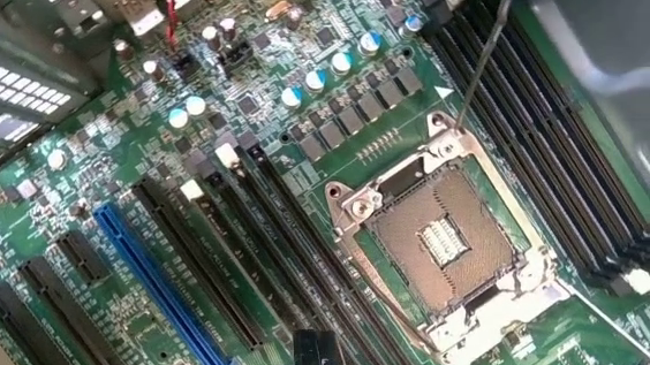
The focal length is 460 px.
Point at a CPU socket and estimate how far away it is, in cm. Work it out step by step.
Location: (445, 243)
Edge pixels: (390, 167), (506, 332)
Size in the image = √((506 − 390)² + (332 − 167)²) = 202 px
Actual size ≈ 9.0 cm
Depth = focal length × actual size ÷ size in the image = 460 × 9.0 ÷ 202 = 20.5 cm
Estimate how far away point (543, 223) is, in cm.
20.9
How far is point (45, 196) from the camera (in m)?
0.203
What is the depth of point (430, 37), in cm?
19.7
